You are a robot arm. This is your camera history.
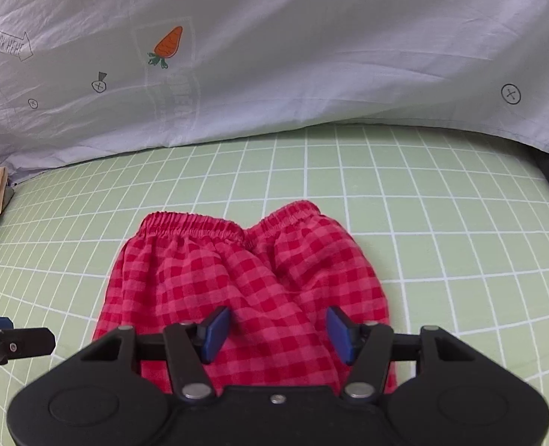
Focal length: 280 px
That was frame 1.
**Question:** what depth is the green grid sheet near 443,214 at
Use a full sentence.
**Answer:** From the viewpoint of this photo, the green grid sheet near 443,214 is 227 mm away.

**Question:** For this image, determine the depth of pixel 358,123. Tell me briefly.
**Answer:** From the lens, pixel 358,123 is about 349 mm away.

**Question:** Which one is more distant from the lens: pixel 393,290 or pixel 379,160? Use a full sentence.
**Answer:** As for pixel 393,290 and pixel 379,160, the farther away is pixel 379,160.

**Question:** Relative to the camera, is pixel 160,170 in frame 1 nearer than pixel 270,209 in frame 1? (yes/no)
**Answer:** no

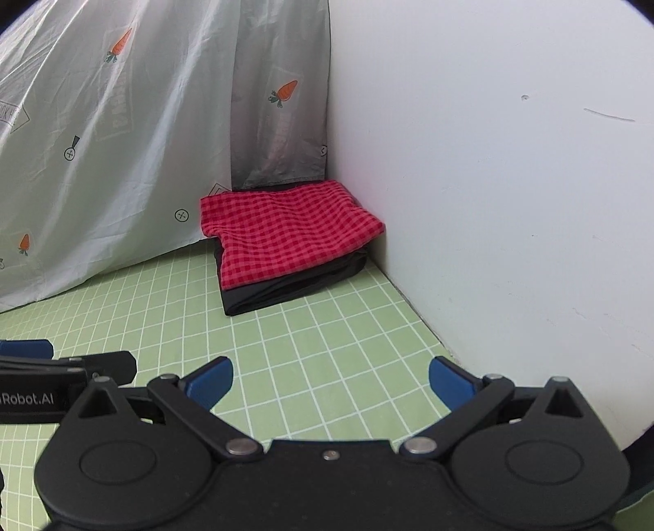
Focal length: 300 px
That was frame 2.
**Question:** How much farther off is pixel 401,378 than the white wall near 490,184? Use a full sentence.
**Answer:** The offset in depth of pixel 401,378 relative to the white wall near 490,184 is 99 mm.

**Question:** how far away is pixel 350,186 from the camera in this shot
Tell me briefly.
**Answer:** Pixel 350,186 has a depth from the camera of 529 mm.

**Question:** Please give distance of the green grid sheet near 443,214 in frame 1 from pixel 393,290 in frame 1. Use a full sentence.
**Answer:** Taking depth into account, the green grid sheet near 443,214 in frame 1 and pixel 393,290 in frame 1 are 100 mm apart.

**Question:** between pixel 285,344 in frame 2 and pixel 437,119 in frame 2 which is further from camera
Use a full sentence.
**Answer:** In terms of distance to the camera, between pixel 285,344 in frame 2 and pixel 437,119 in frame 2 the larger belongs to pixel 285,344 in frame 2.

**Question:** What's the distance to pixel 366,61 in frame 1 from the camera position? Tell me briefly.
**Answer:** The depth of pixel 366,61 in frame 1 is 258 mm.

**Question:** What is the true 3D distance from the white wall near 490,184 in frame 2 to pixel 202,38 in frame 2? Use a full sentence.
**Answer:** Measured point to point, the white wall near 490,184 in frame 2 and pixel 202,38 in frame 2 are 481 mm apart.

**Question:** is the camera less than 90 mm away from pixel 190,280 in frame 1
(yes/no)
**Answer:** no

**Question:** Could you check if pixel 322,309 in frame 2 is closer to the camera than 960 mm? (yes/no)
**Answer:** yes

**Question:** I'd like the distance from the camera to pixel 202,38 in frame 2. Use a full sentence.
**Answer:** The image puts pixel 202,38 in frame 2 at a depth of 337 mm.

